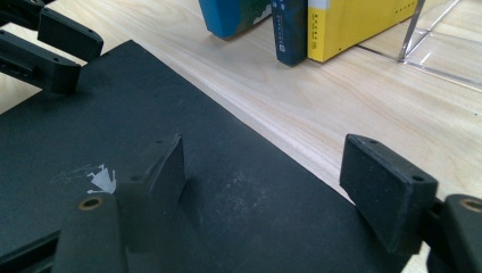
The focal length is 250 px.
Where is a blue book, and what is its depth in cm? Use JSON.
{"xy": [231, 16], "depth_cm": 21.1}
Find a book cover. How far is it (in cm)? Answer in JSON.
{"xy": [291, 57], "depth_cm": 18.1}
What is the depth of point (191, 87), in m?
0.163
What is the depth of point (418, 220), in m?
0.066
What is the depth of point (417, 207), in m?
0.065
